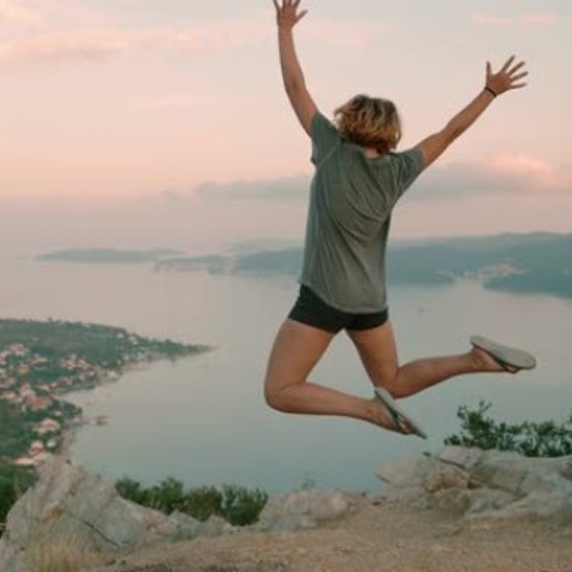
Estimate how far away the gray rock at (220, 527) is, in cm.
837.5
